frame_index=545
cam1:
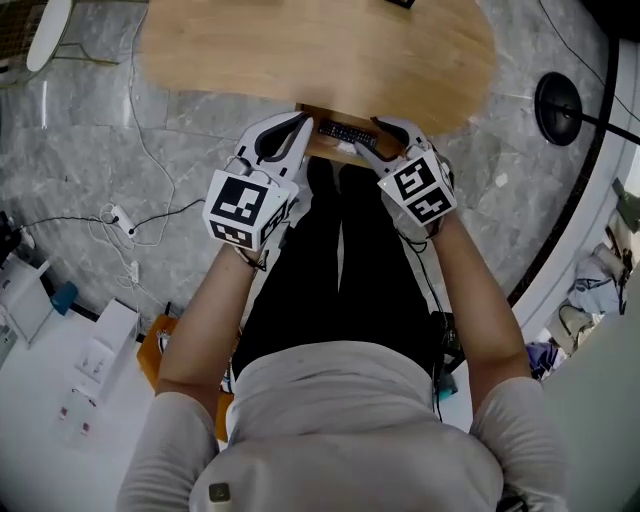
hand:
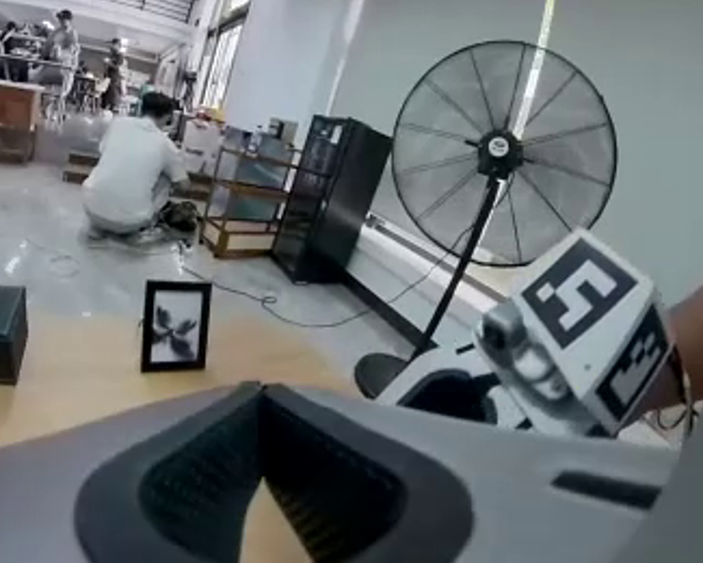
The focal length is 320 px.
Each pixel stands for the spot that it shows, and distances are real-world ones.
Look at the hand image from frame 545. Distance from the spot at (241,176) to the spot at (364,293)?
It's about 4.6 ft.

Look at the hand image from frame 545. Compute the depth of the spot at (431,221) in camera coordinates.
Looks like 4.0 ft.

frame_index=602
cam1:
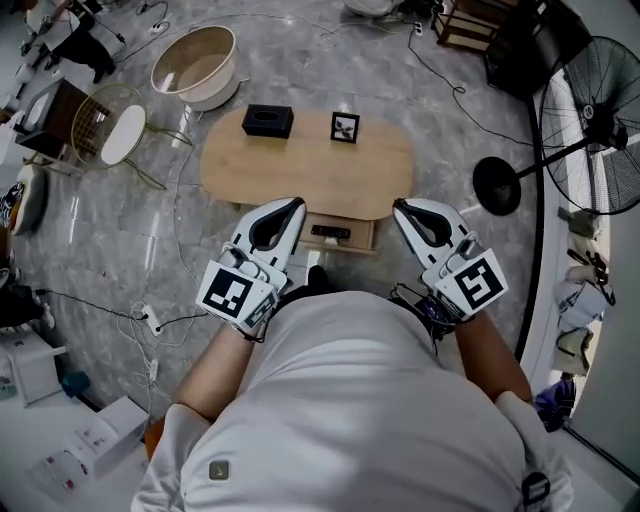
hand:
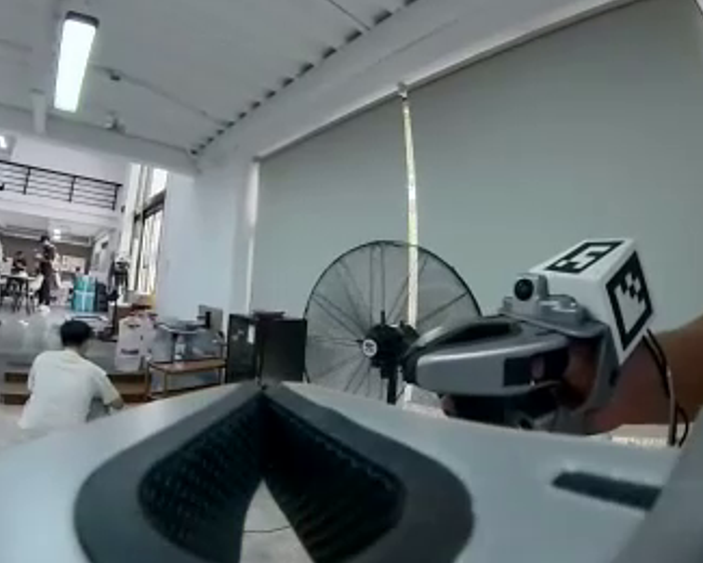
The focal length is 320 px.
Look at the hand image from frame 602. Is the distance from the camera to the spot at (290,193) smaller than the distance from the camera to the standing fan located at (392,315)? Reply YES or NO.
NO.

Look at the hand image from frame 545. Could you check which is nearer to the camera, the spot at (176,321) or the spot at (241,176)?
Closer: the spot at (176,321)

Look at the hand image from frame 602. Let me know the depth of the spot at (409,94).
Close to 6.7 ft.

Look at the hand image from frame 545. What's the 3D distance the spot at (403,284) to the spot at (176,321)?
Close to 5.4 ft.

